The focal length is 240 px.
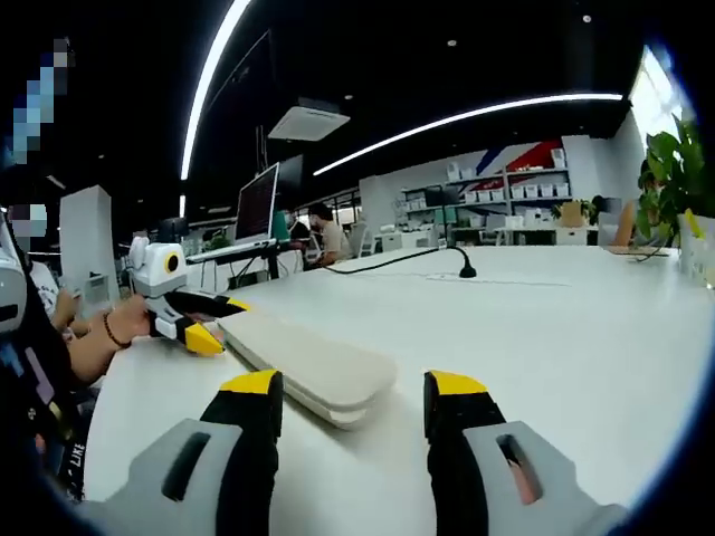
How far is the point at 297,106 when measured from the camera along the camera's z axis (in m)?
2.288

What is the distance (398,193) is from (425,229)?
1.961 meters

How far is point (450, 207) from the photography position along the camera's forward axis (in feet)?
11.748

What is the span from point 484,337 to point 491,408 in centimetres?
15.2

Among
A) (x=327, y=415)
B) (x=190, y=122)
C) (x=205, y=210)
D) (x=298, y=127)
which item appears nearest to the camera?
(x=327, y=415)

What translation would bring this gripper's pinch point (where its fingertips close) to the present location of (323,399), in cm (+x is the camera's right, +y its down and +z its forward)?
(-2.9, 1.7, -1.4)

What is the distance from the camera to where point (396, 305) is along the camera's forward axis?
337 millimetres

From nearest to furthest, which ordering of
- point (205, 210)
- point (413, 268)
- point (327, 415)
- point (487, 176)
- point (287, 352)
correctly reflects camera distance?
point (327, 415), point (287, 352), point (413, 268), point (487, 176), point (205, 210)

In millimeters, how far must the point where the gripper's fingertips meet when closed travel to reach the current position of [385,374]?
15

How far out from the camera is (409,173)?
5329 millimetres

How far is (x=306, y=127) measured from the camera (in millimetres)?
2867

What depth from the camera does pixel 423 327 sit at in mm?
248

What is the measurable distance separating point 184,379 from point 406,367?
208 mm

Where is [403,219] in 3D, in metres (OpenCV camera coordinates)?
(1.168, -1.166, 5.539)

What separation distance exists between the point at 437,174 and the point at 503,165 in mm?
1572

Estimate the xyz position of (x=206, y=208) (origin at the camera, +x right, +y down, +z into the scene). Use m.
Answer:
(-3.787, -1.505, 4.970)

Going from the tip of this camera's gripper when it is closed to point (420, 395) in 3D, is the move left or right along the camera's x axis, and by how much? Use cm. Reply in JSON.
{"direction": "right", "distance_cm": 3.3}

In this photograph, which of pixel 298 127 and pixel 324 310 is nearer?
pixel 324 310

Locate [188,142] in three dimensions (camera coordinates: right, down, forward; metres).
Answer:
(-2.381, -1.784, 2.364)

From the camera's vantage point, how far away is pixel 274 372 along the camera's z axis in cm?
9.8

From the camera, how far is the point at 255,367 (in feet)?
0.629

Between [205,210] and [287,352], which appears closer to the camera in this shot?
[287,352]

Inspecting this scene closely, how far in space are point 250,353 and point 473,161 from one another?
5.394 meters

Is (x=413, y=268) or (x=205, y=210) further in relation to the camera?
(x=205, y=210)

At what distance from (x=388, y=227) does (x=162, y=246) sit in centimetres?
396.6

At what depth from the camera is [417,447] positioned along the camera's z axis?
0.095 meters

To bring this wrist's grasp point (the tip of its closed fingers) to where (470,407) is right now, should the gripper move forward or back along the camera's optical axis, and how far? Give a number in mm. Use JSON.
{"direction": "back", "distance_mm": 58}
